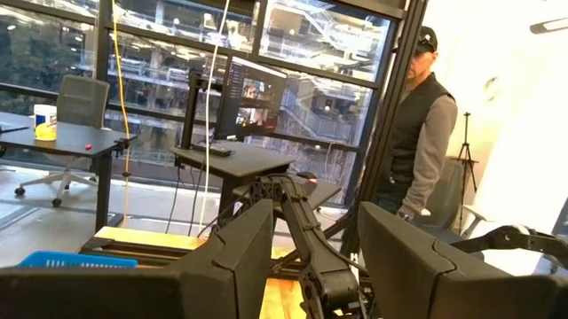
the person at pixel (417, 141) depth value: 138 cm
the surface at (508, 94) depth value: 249 cm
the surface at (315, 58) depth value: 288 cm
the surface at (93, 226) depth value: 217 cm
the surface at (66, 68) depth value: 274 cm
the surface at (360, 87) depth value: 299 cm
